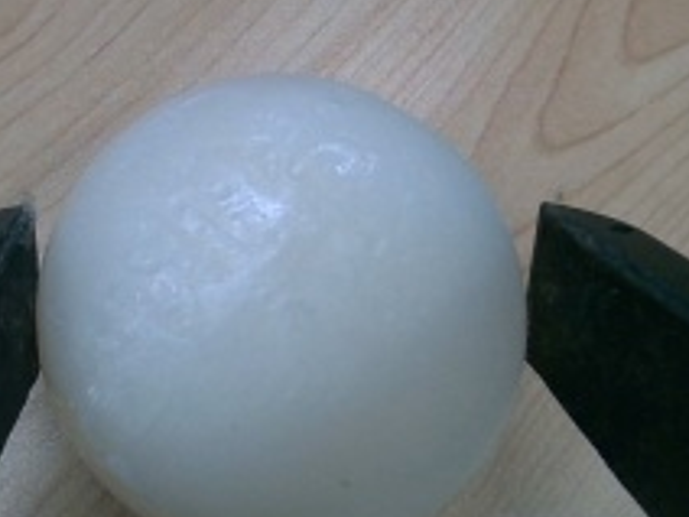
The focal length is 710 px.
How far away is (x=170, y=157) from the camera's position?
3.02 inches

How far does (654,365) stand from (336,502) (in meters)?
0.04

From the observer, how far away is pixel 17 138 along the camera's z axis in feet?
0.40

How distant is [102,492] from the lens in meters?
0.11

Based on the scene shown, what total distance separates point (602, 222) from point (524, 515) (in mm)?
53

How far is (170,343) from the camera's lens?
70 millimetres

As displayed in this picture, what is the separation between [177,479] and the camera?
3.07 inches

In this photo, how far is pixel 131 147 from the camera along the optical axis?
0.260ft

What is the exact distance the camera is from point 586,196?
14.0 cm

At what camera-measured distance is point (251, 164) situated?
0.07 meters

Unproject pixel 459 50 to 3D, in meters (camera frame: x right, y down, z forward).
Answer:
(0.023, -0.042, 0.145)

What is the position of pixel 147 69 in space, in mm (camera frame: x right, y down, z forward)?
(-38, -37, 132)

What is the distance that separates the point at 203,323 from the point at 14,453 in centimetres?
6.1

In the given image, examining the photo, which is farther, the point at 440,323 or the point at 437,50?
the point at 437,50

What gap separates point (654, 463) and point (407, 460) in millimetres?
28
